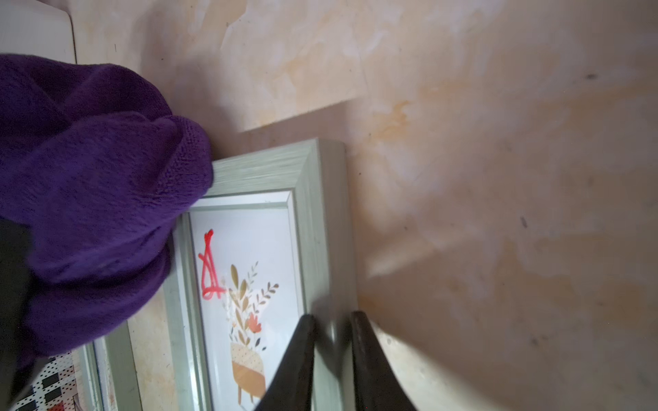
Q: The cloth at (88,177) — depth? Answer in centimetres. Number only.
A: 9.7
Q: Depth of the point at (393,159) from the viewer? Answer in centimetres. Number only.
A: 9.1
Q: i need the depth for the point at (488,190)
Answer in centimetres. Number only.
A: 7.6
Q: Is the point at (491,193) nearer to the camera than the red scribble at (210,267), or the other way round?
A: point at (491,193)
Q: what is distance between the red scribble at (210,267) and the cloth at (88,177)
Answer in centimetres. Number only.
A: 7.7
